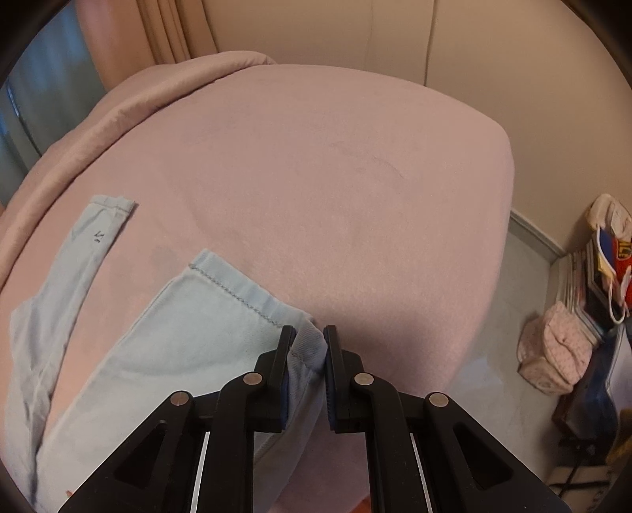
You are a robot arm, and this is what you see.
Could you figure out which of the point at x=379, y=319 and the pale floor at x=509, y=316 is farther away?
pale floor at x=509, y=316
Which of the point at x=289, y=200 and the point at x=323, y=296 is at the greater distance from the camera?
point at x=289, y=200
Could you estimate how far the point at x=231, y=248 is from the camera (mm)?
162
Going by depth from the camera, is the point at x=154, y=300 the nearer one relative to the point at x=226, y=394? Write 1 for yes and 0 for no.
0
